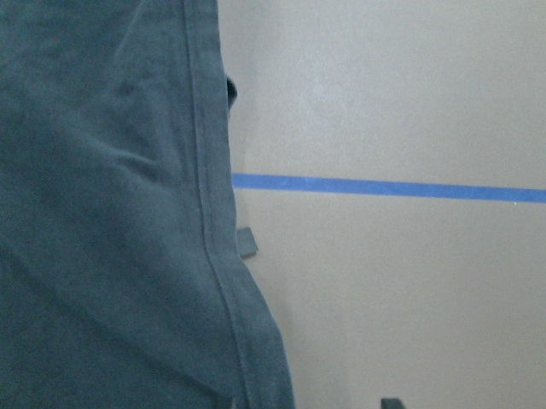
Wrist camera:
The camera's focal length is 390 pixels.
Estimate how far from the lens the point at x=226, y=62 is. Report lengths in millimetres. 275
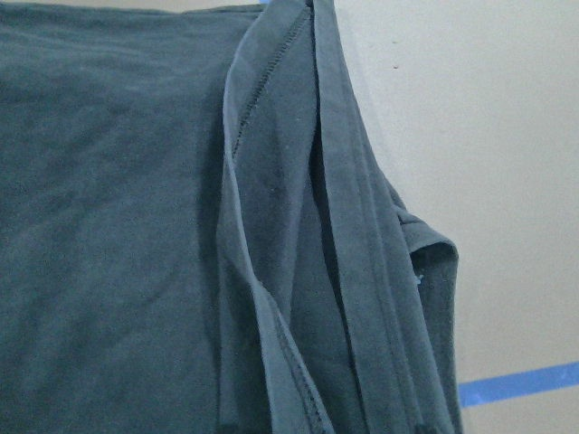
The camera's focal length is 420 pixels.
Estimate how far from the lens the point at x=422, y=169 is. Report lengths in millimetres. 233
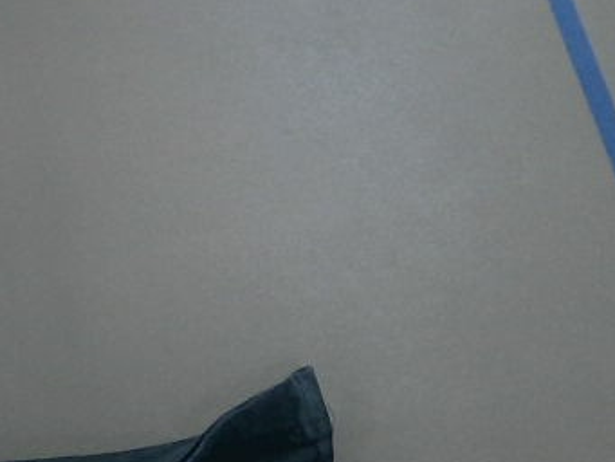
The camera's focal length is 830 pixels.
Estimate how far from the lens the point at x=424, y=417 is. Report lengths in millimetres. 304
